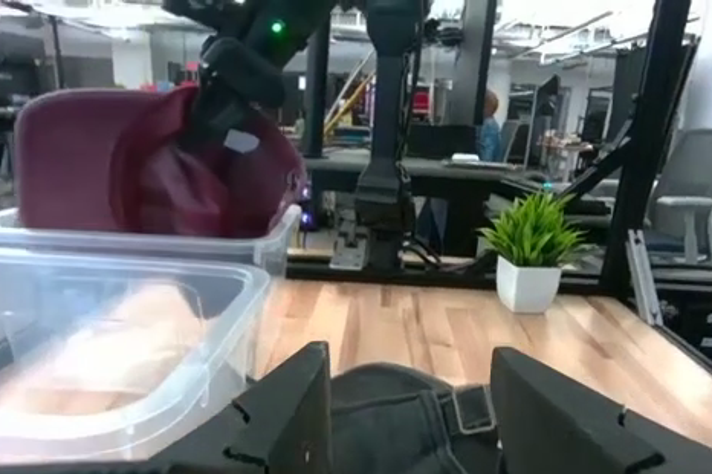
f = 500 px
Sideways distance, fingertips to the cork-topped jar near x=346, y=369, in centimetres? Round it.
Not visible
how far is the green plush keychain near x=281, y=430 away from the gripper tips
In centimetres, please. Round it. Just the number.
Not in frame
